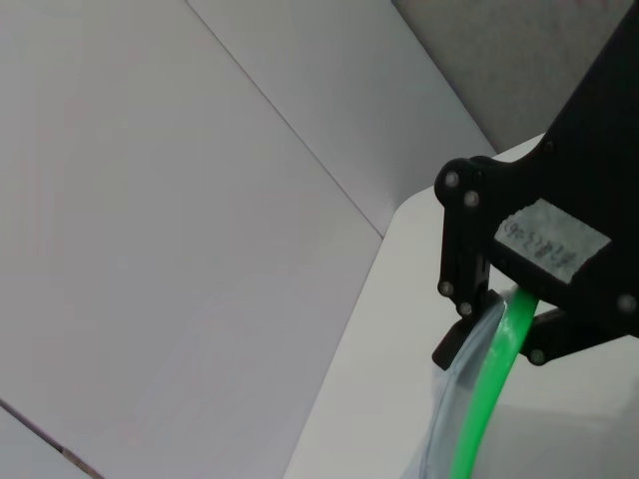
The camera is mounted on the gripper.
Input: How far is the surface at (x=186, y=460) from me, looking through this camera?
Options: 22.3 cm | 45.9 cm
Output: 45.9 cm
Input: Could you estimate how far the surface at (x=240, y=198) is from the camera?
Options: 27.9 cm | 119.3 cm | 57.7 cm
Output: 57.7 cm
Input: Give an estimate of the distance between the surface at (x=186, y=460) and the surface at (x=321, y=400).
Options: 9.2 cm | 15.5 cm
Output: 15.5 cm
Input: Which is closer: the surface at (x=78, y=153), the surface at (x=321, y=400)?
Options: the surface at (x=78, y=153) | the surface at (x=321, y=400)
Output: the surface at (x=78, y=153)
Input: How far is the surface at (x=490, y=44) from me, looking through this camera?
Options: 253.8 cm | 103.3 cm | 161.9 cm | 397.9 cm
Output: 103.3 cm
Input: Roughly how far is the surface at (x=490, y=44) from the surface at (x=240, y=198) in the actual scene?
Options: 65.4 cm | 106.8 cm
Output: 65.4 cm
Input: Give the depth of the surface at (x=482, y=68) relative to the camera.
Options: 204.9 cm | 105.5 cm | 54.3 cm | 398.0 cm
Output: 105.5 cm
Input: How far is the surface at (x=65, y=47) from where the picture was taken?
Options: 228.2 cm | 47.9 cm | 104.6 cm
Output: 47.9 cm
